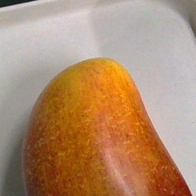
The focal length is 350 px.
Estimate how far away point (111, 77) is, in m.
0.144
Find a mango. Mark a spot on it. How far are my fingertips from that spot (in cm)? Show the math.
Where the fingertips would meet: at (123, 161), depth ≈ 10.0 cm
Mango: at (110, 189), depth ≈ 11.8 cm
Forward = object depth − fingertip depth = 11.8 − 10.0 = 1.8 cm
Right of the fingertips ≈ -0.3 cm
Down from the fingertips ≈ 1.4 cm
Straight-line distance = √(forward² + right² + down²) = √(1.8² + (-0.3)² + 1.4²) = 2.3 cm
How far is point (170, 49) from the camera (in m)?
0.199
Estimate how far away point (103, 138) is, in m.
0.127
